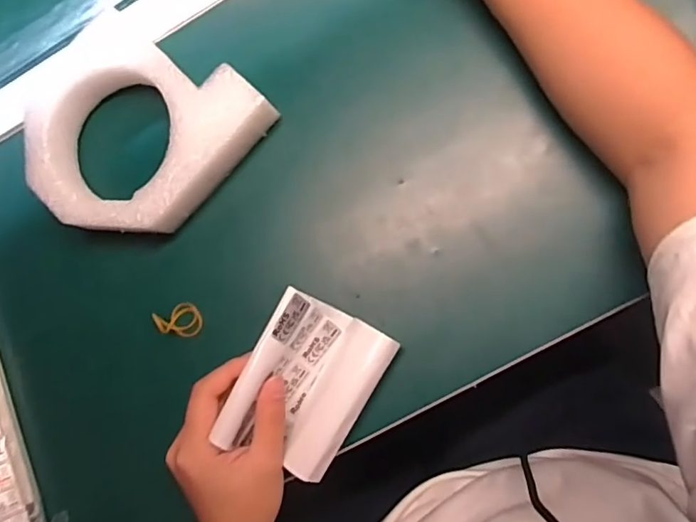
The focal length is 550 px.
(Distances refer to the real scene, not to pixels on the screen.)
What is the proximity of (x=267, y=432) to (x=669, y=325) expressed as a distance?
235 millimetres

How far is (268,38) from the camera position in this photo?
422mm

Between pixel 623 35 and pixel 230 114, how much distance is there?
25.3cm

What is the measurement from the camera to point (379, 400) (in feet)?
1.23

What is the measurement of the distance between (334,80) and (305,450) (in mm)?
265

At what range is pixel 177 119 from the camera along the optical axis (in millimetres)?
394

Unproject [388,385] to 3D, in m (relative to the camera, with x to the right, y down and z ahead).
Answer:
(0.027, 0.085, 0.378)

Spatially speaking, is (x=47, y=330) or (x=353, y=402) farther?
(x=47, y=330)

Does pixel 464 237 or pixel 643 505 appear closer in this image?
pixel 643 505

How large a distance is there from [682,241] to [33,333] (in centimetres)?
46.6

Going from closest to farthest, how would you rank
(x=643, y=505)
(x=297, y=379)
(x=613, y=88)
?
(x=643, y=505)
(x=613, y=88)
(x=297, y=379)

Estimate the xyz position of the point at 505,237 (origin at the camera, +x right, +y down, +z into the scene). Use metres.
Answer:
(0.110, -0.016, 0.386)

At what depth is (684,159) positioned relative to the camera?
0.998ft

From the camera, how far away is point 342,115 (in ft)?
1.36

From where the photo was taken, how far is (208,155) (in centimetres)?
38.9

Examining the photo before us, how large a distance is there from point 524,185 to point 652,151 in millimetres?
87

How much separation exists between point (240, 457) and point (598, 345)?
315 millimetres

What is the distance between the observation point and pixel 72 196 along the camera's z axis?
40.0 centimetres

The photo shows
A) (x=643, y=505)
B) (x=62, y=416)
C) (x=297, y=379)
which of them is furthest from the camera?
(x=62, y=416)

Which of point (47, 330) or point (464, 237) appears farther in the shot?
point (47, 330)

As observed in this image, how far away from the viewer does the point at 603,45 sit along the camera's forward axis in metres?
0.33

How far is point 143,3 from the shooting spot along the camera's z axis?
1.430 ft

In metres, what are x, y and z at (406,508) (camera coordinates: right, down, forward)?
(0.051, 0.214, 0.480)
